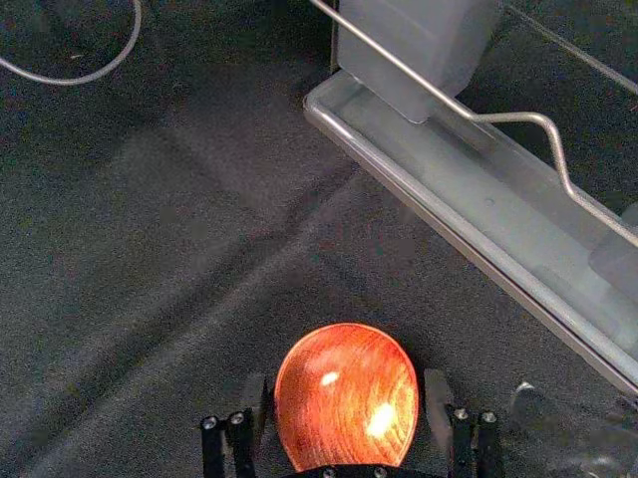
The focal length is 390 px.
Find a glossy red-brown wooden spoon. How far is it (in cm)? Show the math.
Pixel: (346, 388)
Edge pixels: (275, 399), (417, 392)
Size in pixels = sqrt((417 - 275)^2 + (399 - 392)^2) = 142 px
Physical size ≈ 6.3 cm
Depth = focal length * physical size / size in pixels = 390 * 6.3 / 142 = 17.3 cm
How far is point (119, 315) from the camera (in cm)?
20.4
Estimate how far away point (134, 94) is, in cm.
25.4
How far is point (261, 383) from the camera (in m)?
0.175
